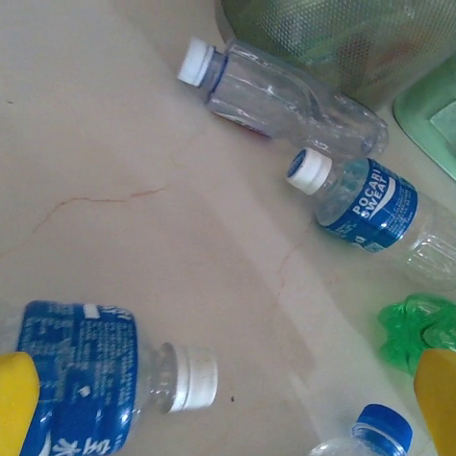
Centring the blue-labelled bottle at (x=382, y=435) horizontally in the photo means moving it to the left.
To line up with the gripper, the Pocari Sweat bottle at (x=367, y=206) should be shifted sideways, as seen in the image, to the left.
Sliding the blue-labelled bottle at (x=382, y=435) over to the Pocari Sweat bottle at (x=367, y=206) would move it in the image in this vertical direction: up.
